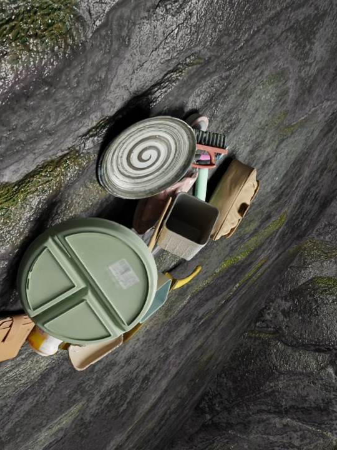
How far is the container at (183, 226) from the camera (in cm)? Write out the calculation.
Edges: (199, 199), (173, 254)
Actual size ≈ 12.2 cm
Size in pixels = √((199 - 173)² + (254 - 199)²) = 61 px
Focal length ≈ 570 px
Depth = focal length × actual size / size in pixels = 570 × 12.2 / 61 = 114.0 cm
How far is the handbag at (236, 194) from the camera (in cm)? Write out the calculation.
Edges: (251, 166), (211, 240)
Actual size ≈ 20.8 cm
Size in pixels = √((251 - 211)² + (240 - 166)²) = 84 px
Depth = focal length × actual size / size in pixels = 570 × 20.8 / 84 = 141.1 cm
